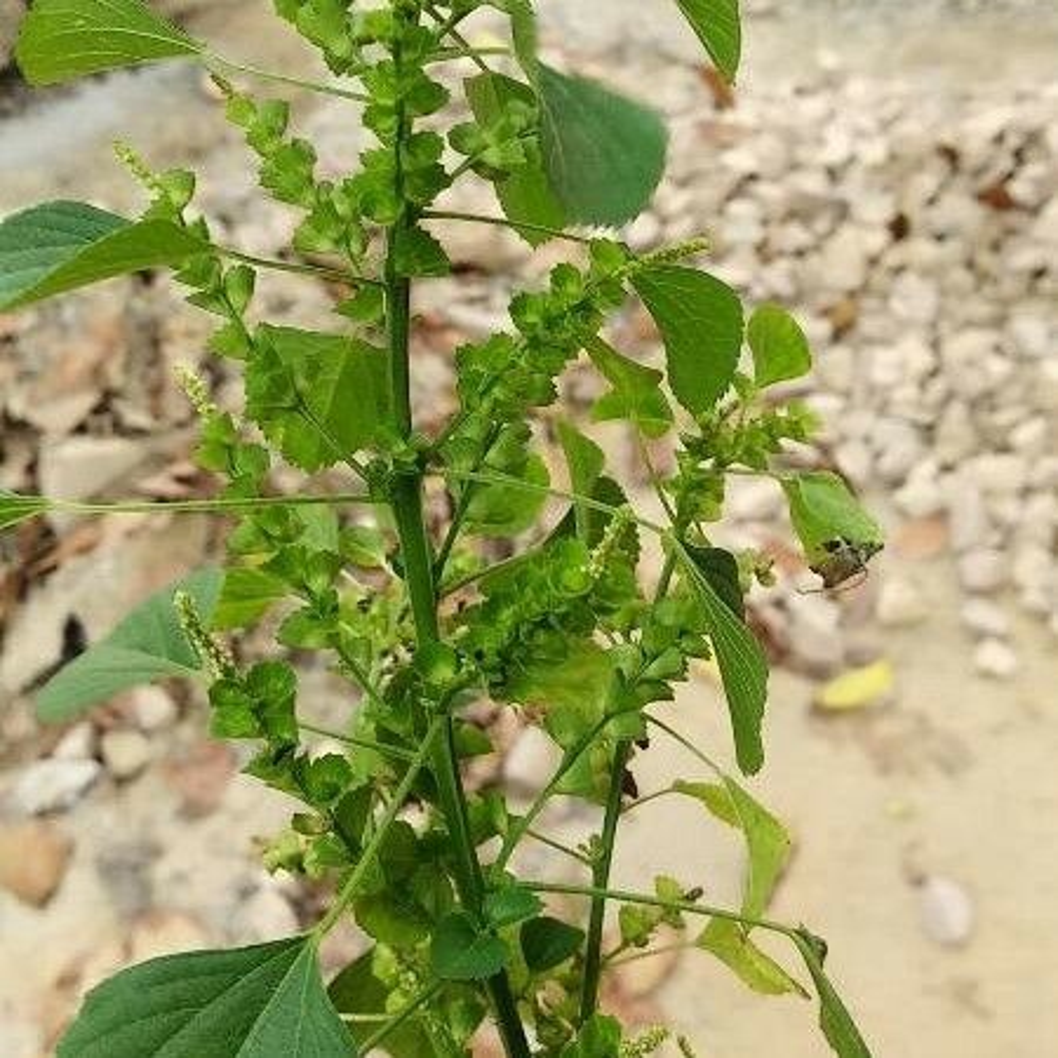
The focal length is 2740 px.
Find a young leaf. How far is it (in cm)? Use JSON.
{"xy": [734, 668], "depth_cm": 55.0}
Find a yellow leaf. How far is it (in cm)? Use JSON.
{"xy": [859, 687], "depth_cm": 147.7}
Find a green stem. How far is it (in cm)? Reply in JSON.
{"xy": [429, 593], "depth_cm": 58.6}
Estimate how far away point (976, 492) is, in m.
1.606
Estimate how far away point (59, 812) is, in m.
1.338
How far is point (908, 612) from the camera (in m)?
1.528
